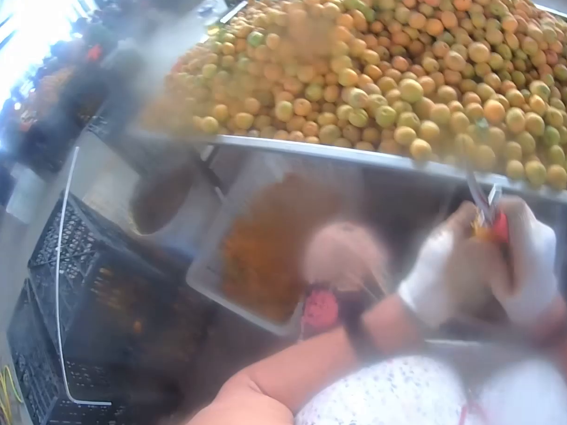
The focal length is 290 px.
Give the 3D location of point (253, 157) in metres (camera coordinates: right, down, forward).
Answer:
(-0.109, -0.191, 0.997)

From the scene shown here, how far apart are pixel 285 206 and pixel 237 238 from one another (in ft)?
0.60

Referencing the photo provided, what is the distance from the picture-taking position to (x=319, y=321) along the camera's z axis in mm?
442

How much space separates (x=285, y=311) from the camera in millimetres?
809

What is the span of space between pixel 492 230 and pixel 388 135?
1.349ft

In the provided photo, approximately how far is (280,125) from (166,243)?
51.3 centimetres

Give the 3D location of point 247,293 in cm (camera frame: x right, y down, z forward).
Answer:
(-10.9, 23.9, 82.1)

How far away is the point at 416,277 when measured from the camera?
0.25 meters

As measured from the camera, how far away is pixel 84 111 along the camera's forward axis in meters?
2.44

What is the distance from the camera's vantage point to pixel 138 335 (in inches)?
32.19

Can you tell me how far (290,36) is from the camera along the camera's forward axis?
730 mm

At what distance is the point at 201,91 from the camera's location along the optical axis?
804mm

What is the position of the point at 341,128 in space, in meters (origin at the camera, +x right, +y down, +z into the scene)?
(0.125, -0.186, 0.609)

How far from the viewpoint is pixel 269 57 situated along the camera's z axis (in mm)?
747

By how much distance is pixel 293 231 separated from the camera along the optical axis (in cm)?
88.3
